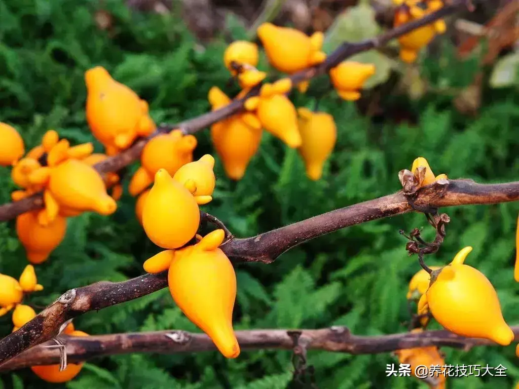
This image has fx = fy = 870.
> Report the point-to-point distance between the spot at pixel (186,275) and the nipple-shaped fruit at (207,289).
They're about 1.3 centimeters apart.
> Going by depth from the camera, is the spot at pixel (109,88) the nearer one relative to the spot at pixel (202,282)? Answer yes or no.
no
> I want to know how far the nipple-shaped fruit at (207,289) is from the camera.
It's 44.6 centimeters away.
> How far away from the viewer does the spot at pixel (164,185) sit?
Close to 43.8 centimeters.
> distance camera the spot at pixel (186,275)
It's roughly 44.9 centimeters from the lens.
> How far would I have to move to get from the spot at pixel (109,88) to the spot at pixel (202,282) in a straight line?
Around 26.4 centimeters, point to point.
